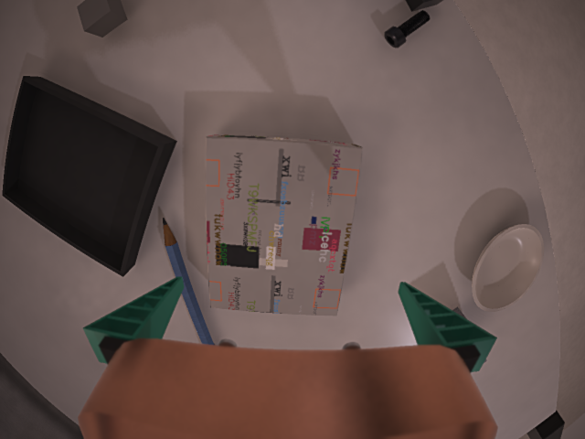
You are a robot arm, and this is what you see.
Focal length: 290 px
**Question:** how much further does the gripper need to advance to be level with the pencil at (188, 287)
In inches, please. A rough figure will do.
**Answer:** Roughly 2 in.

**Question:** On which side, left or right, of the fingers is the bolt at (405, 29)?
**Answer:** Going by the photo, right.

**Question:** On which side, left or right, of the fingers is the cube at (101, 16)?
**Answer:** Left, judging by the image.

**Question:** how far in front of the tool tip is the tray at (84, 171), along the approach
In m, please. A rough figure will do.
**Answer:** The tray at (84, 171): 0.06 m.

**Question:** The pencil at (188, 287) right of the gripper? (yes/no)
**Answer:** No

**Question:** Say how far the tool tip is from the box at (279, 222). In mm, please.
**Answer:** It measures 42 mm.

